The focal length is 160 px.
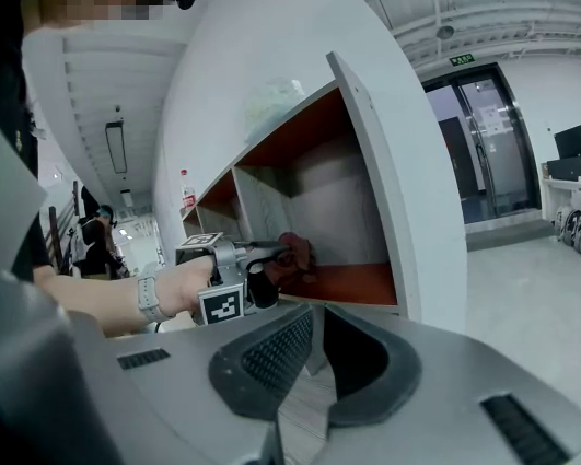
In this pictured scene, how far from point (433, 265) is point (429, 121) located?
0.821ft

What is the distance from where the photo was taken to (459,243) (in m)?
0.191

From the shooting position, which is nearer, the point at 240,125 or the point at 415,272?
the point at 415,272

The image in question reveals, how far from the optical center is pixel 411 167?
217 mm

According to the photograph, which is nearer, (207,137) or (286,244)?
(286,244)

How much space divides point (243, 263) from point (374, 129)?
0.278 m

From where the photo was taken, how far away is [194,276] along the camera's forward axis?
215 millimetres

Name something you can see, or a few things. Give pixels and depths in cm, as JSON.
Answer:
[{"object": "shelf", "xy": [368, 166], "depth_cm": 15.3}, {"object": "cloth", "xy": [294, 253], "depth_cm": 30.1}]

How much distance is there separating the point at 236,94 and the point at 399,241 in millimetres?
671

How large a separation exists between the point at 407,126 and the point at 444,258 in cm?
24.0

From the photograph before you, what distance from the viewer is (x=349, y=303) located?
0.215m

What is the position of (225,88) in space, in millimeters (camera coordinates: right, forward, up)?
(-278, 516, 562)

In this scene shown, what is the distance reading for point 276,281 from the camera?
0.281m

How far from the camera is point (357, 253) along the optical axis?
1.082 feet

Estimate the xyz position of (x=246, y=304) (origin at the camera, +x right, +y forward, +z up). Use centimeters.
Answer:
(-6.6, 23.5, -10.6)

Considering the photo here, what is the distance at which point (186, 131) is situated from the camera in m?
0.895

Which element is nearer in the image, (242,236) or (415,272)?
(415,272)

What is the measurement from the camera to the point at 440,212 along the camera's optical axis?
0.668 feet
